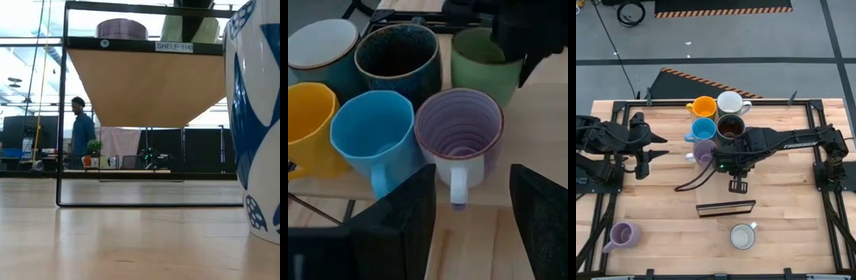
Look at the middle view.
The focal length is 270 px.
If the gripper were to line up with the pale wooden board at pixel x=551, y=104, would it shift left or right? right
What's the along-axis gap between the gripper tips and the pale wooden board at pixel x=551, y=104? 286 mm
